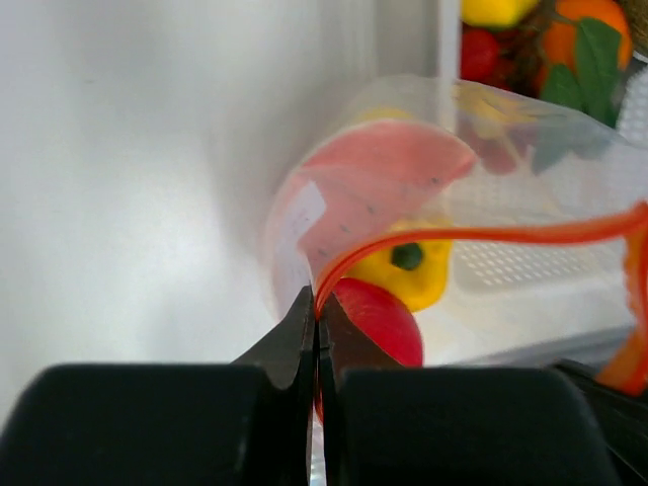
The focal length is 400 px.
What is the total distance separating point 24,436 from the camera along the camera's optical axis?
0.031 metres

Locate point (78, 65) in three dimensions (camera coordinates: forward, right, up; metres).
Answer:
(0.315, -0.200, 0.147)

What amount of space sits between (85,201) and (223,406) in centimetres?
37.7

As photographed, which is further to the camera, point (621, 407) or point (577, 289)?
point (577, 289)

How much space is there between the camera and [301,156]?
373mm

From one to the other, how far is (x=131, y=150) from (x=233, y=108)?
96 mm

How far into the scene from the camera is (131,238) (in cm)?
36.2

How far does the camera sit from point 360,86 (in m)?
0.366

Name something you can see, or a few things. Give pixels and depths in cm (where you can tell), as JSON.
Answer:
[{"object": "red-orange zipper", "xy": [486, 236]}, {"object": "orange", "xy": [560, 44], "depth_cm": 26.9}]

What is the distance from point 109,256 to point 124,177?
0.075 metres

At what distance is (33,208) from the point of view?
33.8 cm

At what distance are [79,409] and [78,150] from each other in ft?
1.209

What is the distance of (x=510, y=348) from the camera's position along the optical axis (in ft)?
1.629

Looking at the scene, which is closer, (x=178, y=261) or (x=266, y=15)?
(x=266, y=15)

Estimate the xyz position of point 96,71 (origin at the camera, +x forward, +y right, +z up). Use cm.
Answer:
(31.9, -18.7, 14.3)

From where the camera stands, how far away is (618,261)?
370 millimetres

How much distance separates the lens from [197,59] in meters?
0.332

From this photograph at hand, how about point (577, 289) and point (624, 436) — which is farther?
point (577, 289)
